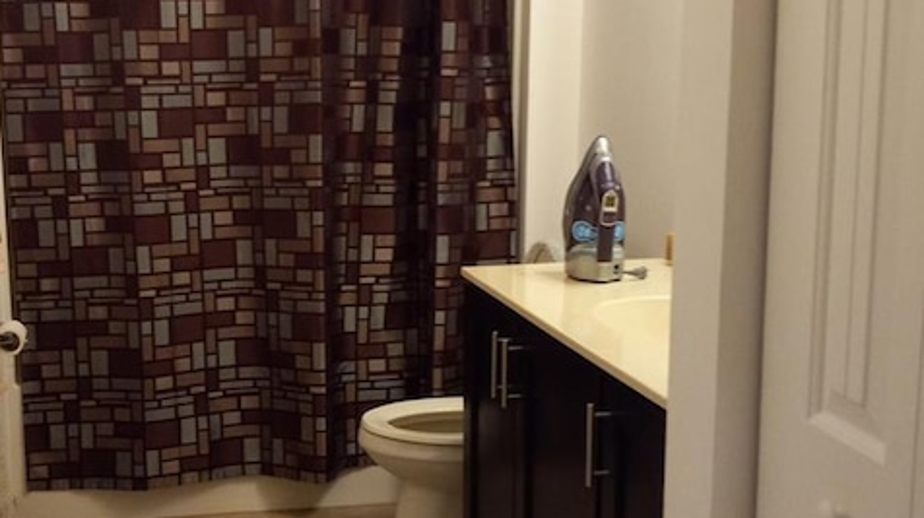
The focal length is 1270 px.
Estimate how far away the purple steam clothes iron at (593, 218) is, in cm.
269.9
